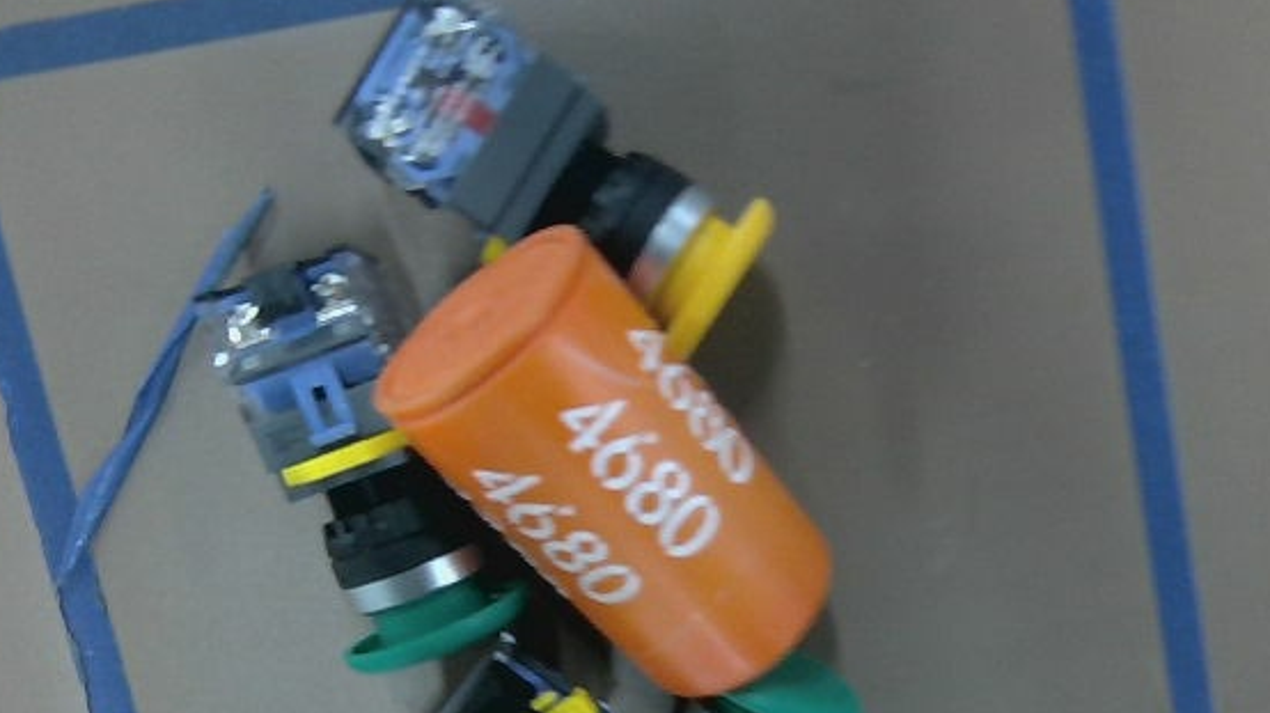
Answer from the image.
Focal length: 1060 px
Measure the width of the orange cylinder from the image. Use centimeters.
Answer:
4.3 cm
The orange cylinder — real length? Use centimeters.
Answer:
8.9 cm
how far away is the orange cylinder from the camera in this shot
Use centimeters.
Answer:
17.2 cm
